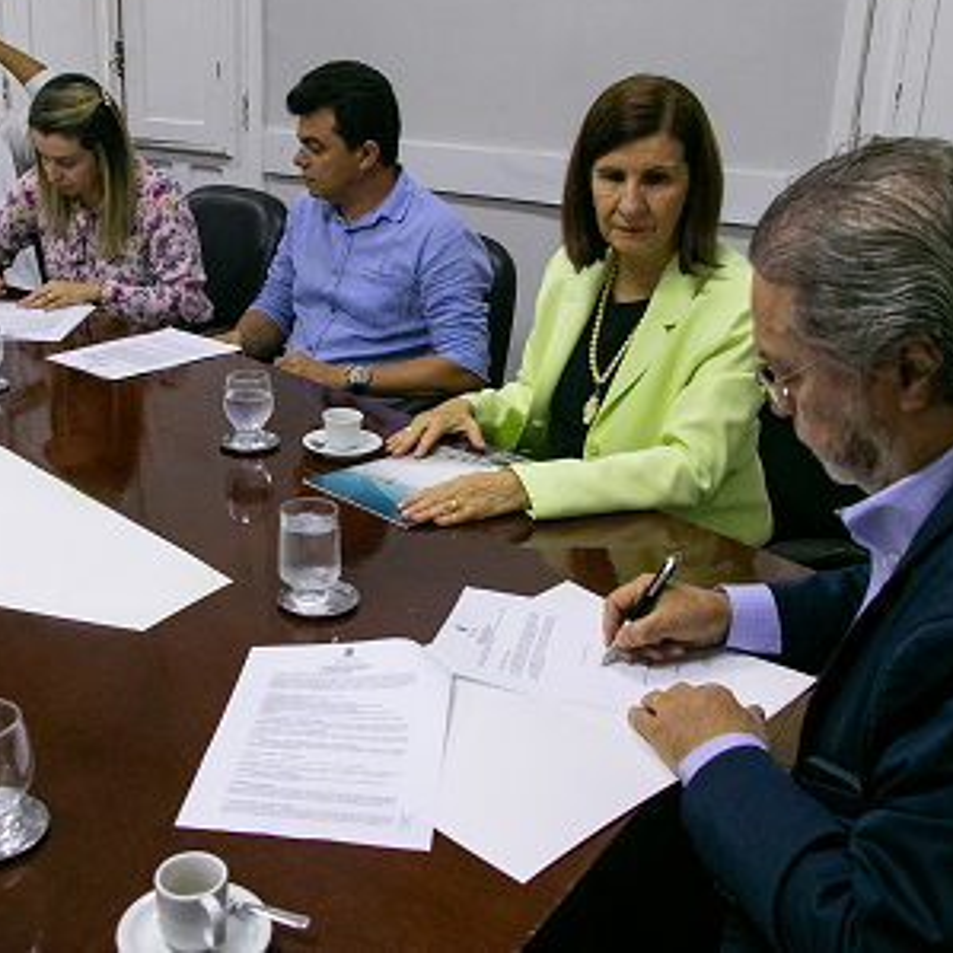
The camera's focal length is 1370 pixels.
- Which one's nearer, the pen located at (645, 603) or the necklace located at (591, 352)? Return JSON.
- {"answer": "pen"}
